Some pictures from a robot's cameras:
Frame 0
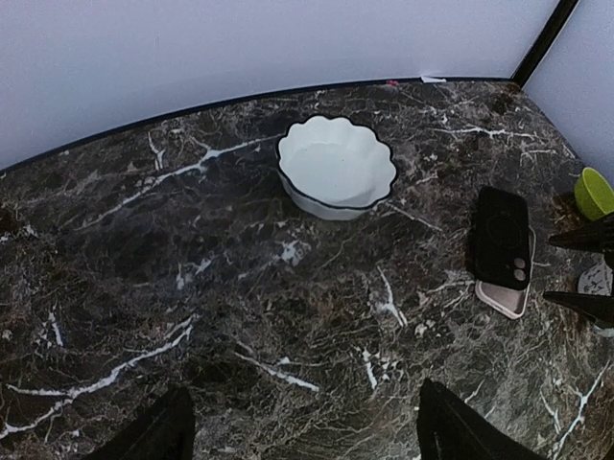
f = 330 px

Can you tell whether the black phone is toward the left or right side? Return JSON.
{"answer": "right"}
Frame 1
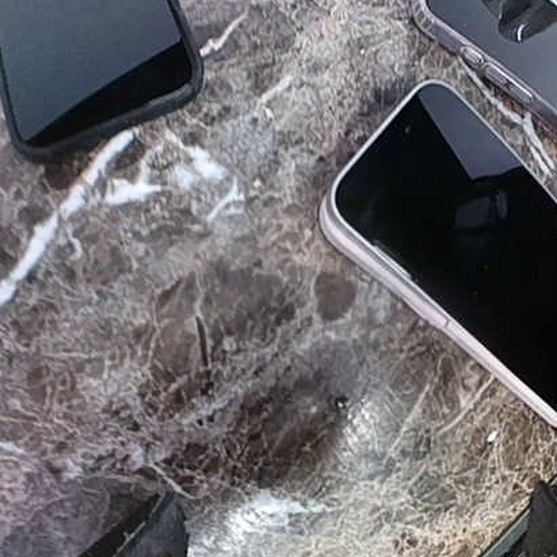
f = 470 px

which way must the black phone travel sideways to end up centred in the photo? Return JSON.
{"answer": "right"}
